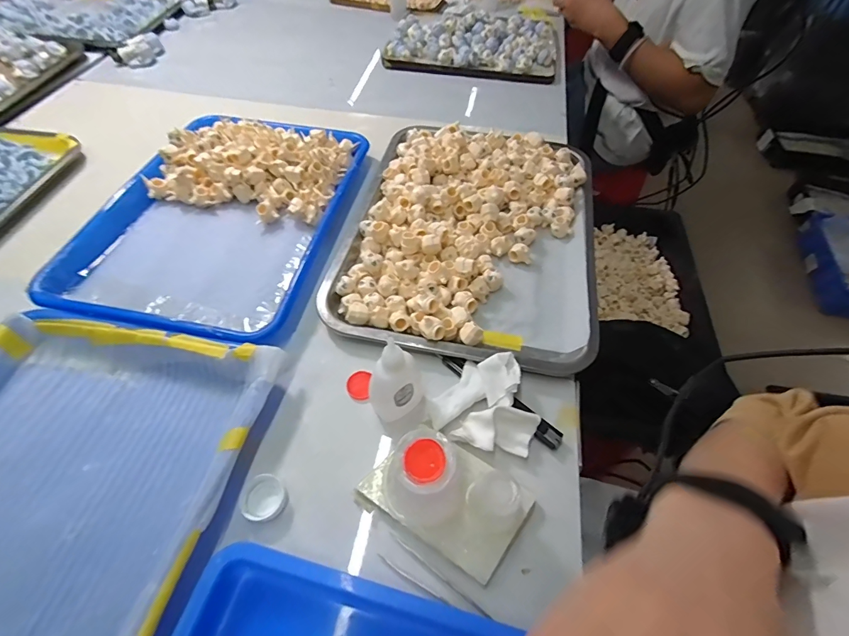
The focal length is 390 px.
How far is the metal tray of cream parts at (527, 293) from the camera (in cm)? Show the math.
Endpoints: (316, 297), (597, 297)
Real size ≈ 31.2 cm
Size in pixels = 597 - 316 = 281 px
Distance from the camera = focal length · real size / size in pixels = 390 · 31.2 / 281 = 43.3 cm
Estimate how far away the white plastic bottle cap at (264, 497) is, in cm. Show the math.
Endpoints: (264, 473), (264, 522)
Real size ≈ 3.5 cm
Size in pixels = 522 - 473 = 49 px
Distance from the camera = focal length · real size / size in pixels = 390 · 3.5 / 49 = 27.9 cm
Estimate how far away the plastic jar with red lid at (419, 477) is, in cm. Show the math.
Endpoints: (423, 427), (423, 527)
Real size ≈ 6.7 cm
Size in pixels = 527 - 427 = 100 px
Distance from the camera = focal length · real size / size in pixels = 390 · 6.7 / 100 = 26.1 cm
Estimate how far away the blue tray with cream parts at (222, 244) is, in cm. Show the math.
Endpoints: (29, 295), (368, 143)
Real size ≈ 41.8 cm
Size in pixels = √((368 - 29)² + (295 - 143)²) = 372 px
Distance from the camera = focal length · real size / size in pixels = 390 · 41.8 / 372 = 43.8 cm
